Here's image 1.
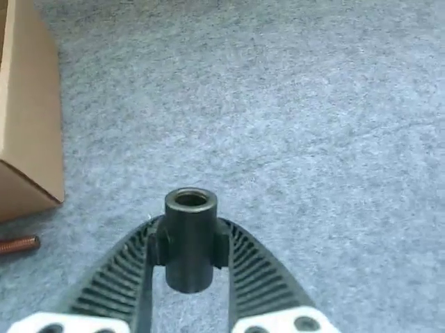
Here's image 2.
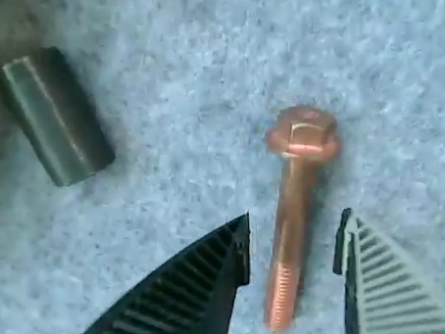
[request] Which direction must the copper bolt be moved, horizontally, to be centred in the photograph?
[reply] Left
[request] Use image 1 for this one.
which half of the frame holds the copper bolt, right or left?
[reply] Left
